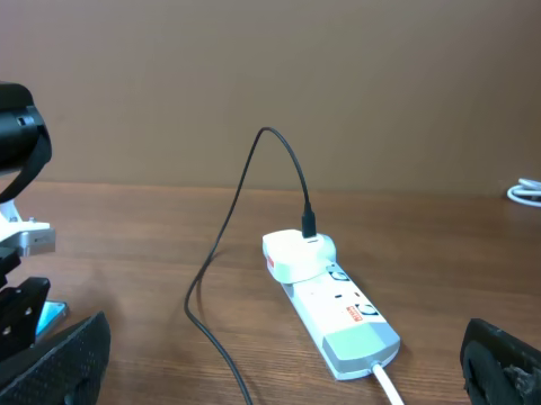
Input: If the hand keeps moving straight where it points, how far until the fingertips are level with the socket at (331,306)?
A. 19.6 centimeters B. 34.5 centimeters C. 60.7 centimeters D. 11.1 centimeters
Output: A
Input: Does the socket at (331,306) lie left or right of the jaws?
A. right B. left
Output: A
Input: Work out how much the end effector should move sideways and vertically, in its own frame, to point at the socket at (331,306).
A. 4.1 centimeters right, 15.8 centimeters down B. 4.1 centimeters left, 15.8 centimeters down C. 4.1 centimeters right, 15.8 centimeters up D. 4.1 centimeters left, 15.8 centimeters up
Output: A
